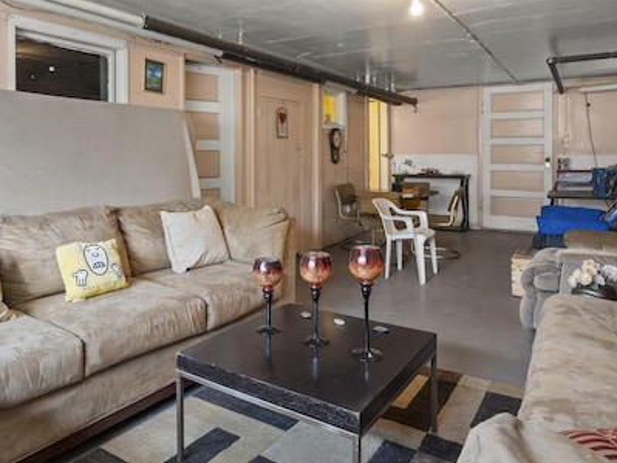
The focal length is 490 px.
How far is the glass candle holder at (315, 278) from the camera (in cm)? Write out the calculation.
Endpoints: (315, 250), (315, 347)
Actual size ≈ 39.2 cm
Apparent size = 347 - 250 = 97 px
Depth = focal length * actual size / apparent size = 490 * 39.2 / 97 = 198.0 cm
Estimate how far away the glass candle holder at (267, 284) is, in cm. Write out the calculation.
Endpoints: (267, 257), (267, 336)
Actual size ≈ 33.1 cm
Apparent size = 336 - 257 = 79 px
Depth = focal length * actual size / apparent size = 490 * 33.1 / 79 = 205.3 cm
